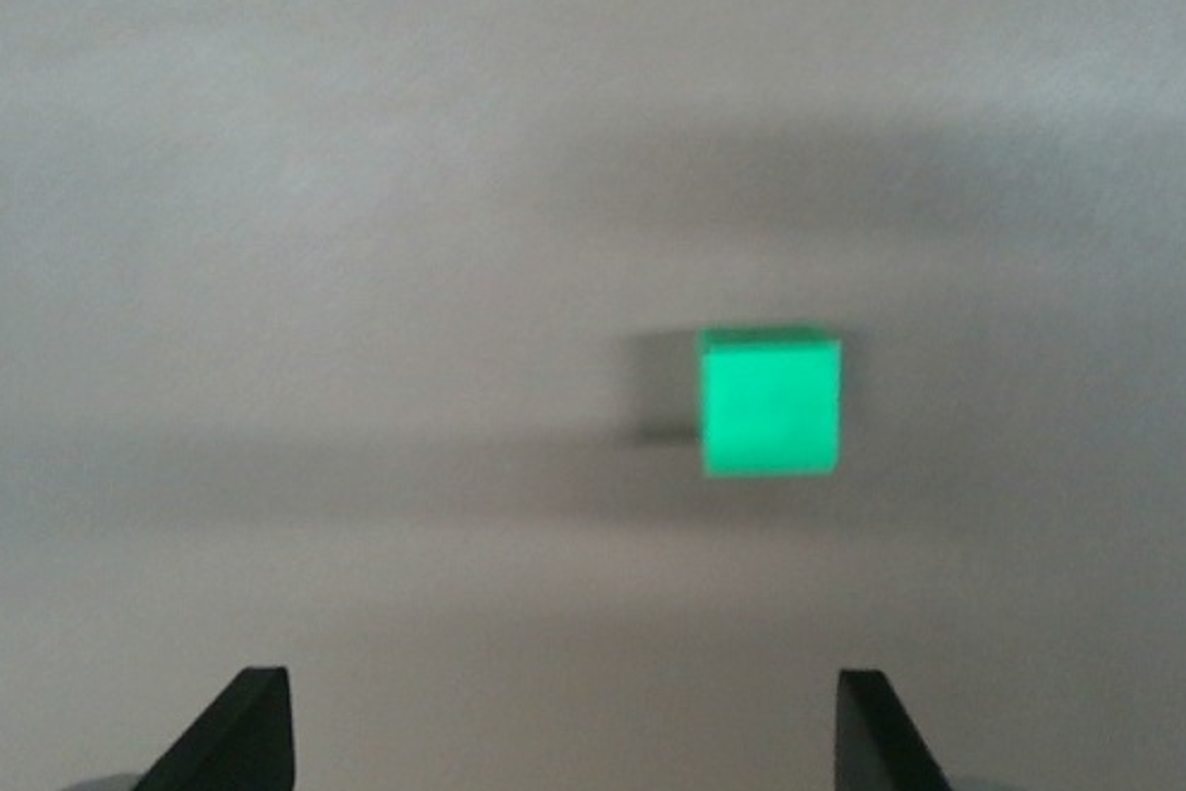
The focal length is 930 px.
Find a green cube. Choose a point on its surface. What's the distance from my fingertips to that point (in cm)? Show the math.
Where the fingertips would meet: pixel (566, 728), depth ≈ 16.4 cm
Green cube: pixel (768, 381), depth ≈ 24.9 cm
Ahead = object depth − fingertip depth = 24.9 − 16.4 = 8.5 cm
Right of the fingertips ≈ 4.9 cm
Down from the fingertips ≈ -6.1 cm
Total distance = √(ahead² + right² + down²) = √(8.5² + 4.9² + (-6.1)²) = 11.6 cm
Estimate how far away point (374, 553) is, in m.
0.299
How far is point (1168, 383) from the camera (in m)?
0.286
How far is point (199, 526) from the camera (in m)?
0.297
